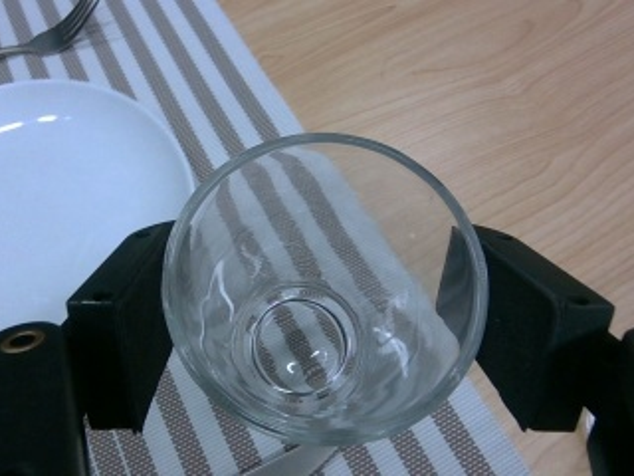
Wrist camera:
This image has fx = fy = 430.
(1) Does pixel (312, 52) fall at a range of less than 0.4 metres from the camera? (Y/N)
Solution: Y
(2) closer one? pixel (415, 455) / pixel (571, 54)
Solution: Pretty sure it's pixel (415, 455).
(3) am i right that pixel (76, 159) is further from camera than pixel (14, 298)
(Y/N)
Solution: Y
(4) Report the depth value at pixel (50, 272).
Solution: Approximately 0.220 metres.
(5) How distant is pixel (312, 52) from pixel (50, 272)?
Solution: About 0.215 metres, straight-line.
(6) Quick one: depth of pixel (345, 68)?
Solution: That's 0.289 metres.
(7) Tell me how far it is between pixel (571, 54) and pixel (14, 298).
Solution: That's roughly 0.375 metres.
